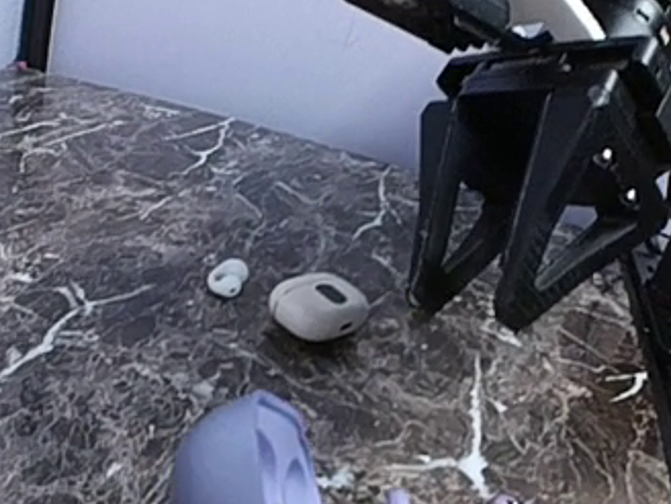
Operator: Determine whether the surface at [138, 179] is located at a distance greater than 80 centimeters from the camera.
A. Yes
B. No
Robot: B
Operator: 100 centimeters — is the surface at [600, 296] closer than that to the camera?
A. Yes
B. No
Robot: A
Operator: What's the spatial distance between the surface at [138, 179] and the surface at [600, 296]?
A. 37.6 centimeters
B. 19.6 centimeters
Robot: A
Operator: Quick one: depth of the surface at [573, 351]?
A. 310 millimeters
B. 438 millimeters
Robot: B
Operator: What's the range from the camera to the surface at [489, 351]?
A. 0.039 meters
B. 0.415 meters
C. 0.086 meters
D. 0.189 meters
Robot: B
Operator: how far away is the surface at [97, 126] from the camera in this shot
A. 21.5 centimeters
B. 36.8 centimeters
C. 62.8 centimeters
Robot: C
